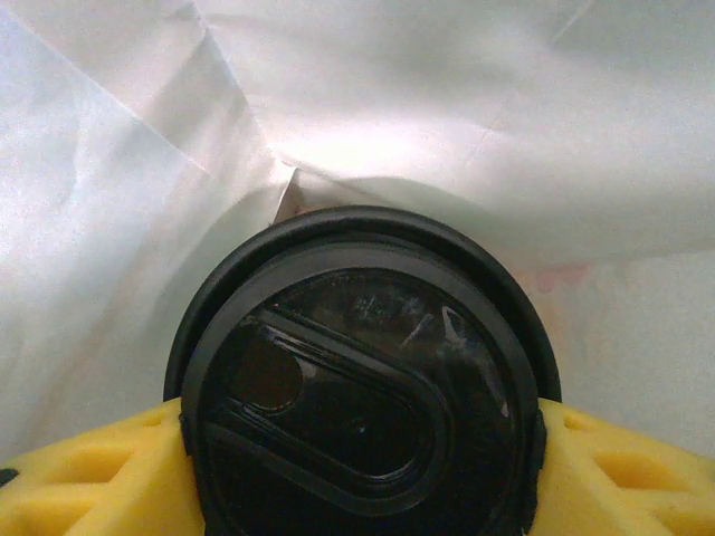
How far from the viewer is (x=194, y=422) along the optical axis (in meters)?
0.082

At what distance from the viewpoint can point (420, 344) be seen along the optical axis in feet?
0.267

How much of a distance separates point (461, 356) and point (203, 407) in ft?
0.160

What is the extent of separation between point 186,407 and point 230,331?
1.7cm

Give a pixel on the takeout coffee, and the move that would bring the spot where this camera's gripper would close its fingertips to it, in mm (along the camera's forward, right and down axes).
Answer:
[358,402], offset (-13, -1, -9)

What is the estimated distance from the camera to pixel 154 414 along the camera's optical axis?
8.2cm

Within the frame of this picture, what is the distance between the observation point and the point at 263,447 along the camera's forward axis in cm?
8.0

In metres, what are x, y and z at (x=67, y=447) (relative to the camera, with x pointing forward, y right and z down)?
(0.071, -0.048, 0.030)

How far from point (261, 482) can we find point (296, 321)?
0.031m

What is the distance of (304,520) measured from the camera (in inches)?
3.20

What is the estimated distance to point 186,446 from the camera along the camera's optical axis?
0.270ft

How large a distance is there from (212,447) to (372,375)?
0.032 meters

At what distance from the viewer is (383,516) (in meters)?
0.081

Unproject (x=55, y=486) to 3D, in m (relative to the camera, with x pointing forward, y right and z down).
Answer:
(0.060, -0.042, 0.031)

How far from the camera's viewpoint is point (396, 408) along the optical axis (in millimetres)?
80
